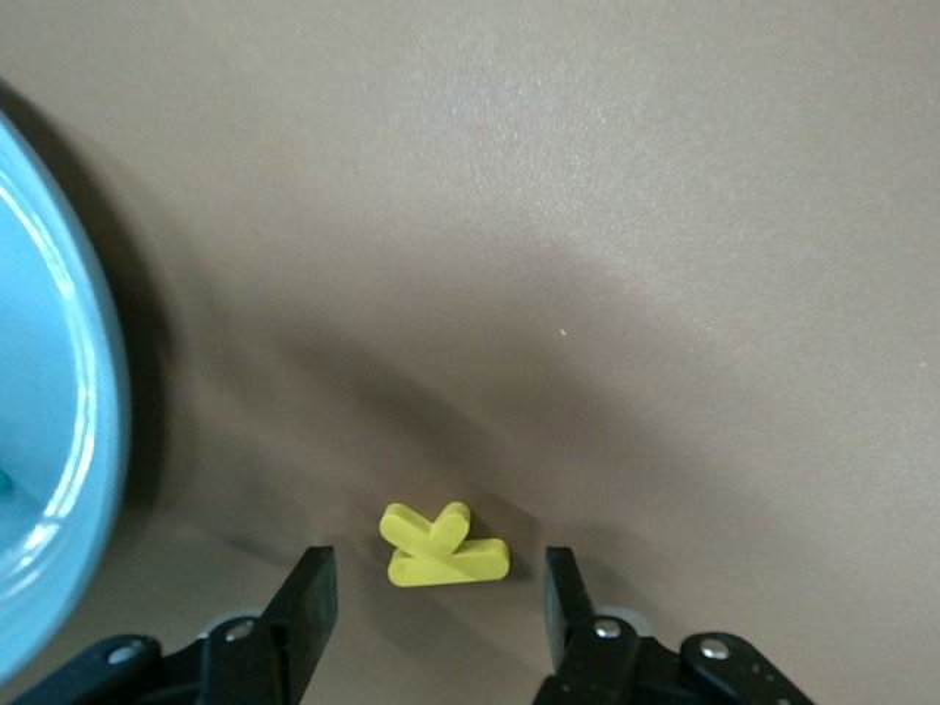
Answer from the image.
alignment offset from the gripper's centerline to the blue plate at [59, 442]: Left by 10 cm, up by 4 cm.
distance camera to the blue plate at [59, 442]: 16 cm.
